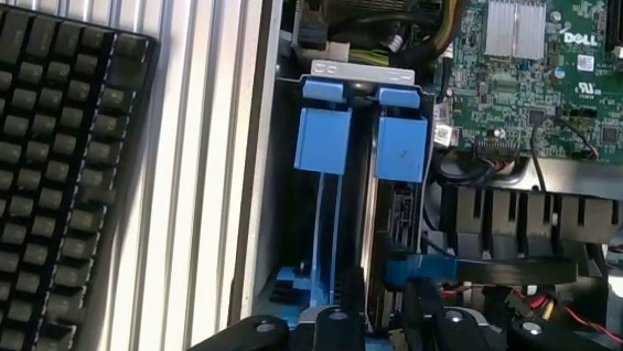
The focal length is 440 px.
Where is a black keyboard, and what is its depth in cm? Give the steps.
Pixel: (74, 78)
Opposite edges: (78, 23), (78, 328)
Apparent size = 328 - 23 = 305 px
Real size ≈ 21.3 cm
Depth = focal length * real size / apparent size = 440 * 21.3 / 305 = 30.7 cm
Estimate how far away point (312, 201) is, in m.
0.216
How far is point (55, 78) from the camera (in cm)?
29.8
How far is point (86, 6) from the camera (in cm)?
33.7
